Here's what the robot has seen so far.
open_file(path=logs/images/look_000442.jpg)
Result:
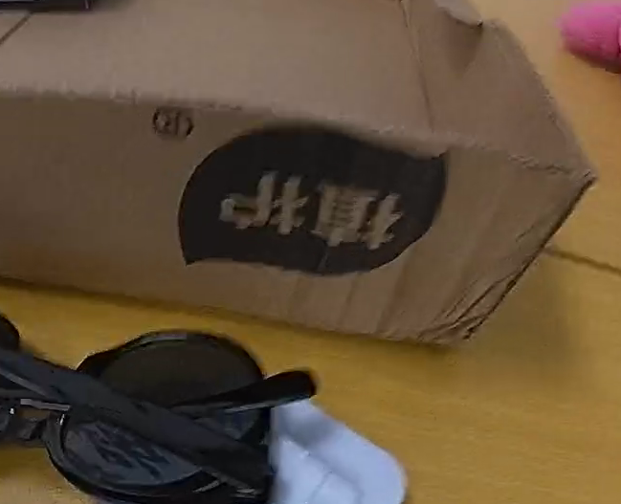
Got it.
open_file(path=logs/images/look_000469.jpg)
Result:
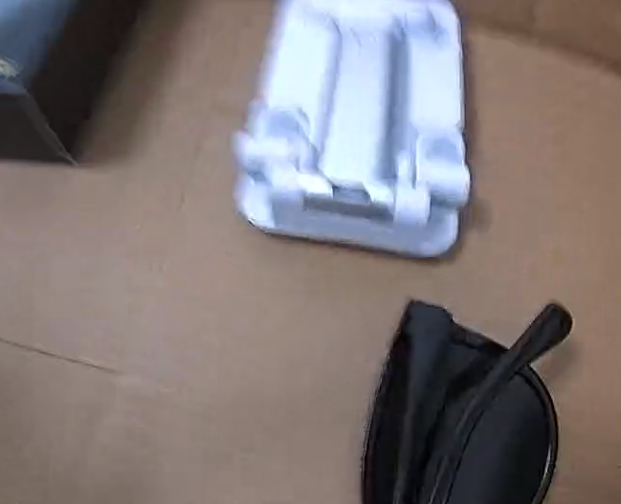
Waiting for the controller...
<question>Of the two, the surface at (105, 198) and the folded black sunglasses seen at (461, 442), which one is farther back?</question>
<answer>The surface at (105, 198)</answer>
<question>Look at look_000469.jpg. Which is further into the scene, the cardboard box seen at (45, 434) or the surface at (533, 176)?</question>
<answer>The surface at (533, 176)</answer>
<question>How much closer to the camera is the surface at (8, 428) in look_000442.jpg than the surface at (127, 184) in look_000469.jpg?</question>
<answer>4 cm</answer>
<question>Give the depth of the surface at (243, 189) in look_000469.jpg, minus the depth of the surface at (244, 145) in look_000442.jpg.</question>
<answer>3 cm</answer>
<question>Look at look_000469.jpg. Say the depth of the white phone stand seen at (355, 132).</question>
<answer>About 17 cm</answer>
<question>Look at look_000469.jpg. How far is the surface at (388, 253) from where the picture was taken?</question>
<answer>About 18 cm</answer>
